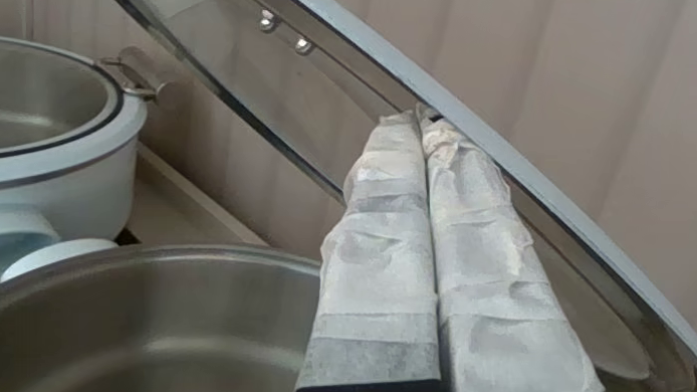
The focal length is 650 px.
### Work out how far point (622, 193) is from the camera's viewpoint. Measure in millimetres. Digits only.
380

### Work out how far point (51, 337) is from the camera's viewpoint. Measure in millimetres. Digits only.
394

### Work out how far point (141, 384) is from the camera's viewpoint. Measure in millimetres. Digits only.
426

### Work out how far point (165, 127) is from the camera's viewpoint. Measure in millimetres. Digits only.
751

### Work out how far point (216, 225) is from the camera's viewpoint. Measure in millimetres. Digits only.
653

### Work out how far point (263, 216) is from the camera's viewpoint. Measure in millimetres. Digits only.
659

